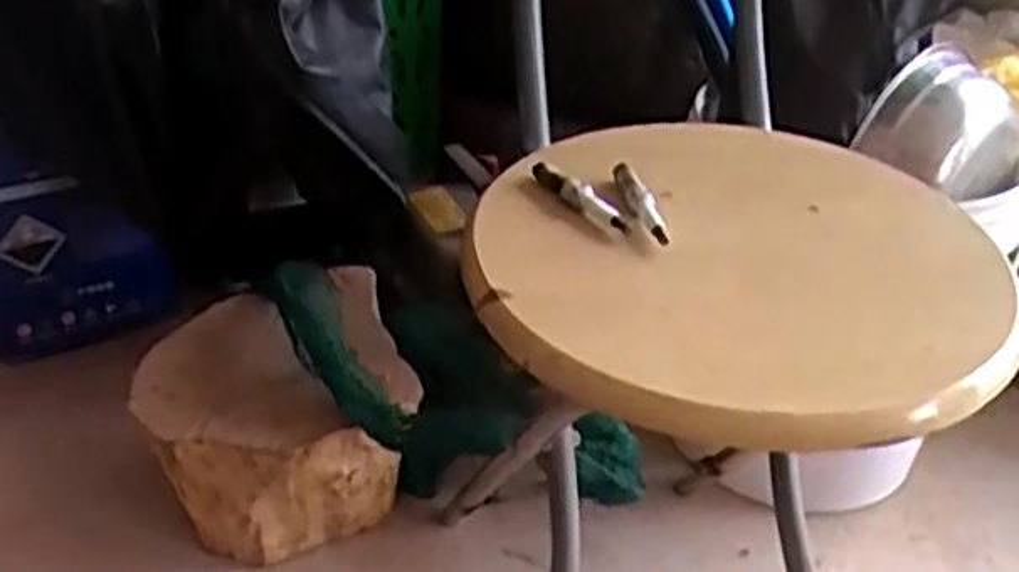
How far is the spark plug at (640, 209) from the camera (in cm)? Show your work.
Endpoints: (612, 171), (669, 239)
Actual size: about 4.9 cm
Size in pixels = sqrt((669 - 612)^2 + (239 - 171)^2) = 89 px
Focal length: about 1050 px
Depth = focal length * actual size / size in pixels = 1050 * 4.9 / 89 = 57.8 cm
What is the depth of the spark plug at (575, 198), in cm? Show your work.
Endpoints: (536, 163), (628, 232)
Actual size: about 6.5 cm
Size in pixels = sqrt((628 - 536)^2 + (232 - 163)^2) = 115 px
Depth = focal length * actual size / size in pixels = 1050 * 6.5 / 115 = 59.3 cm
